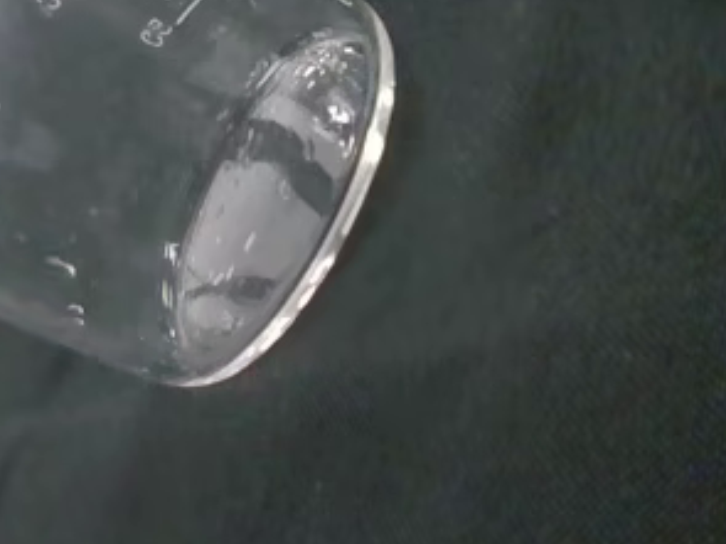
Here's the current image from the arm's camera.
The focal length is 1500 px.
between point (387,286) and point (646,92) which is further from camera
point (387,286)
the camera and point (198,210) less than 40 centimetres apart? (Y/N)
Y
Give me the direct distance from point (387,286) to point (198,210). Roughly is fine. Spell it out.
three centimetres
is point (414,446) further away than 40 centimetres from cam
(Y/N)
N
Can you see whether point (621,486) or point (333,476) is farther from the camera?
point (333,476)
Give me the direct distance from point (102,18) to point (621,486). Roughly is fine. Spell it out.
nine centimetres
